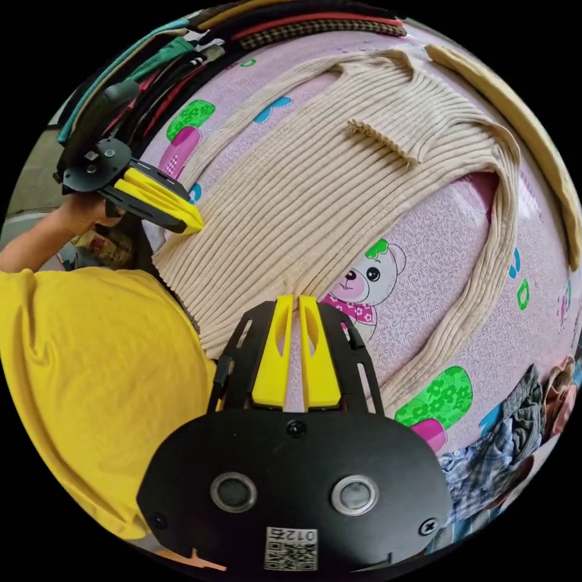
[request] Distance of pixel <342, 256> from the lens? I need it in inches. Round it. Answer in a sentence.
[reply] The depth is 6in.
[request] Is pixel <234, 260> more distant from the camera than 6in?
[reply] yes
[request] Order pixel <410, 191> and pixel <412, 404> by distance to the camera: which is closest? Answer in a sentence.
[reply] Pixel <410, 191> is closer to the camera.
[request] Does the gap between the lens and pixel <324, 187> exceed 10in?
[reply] no
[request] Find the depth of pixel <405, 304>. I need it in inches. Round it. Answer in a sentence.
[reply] Its depth is about 6in.
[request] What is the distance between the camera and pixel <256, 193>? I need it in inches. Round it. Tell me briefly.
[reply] About 7in.
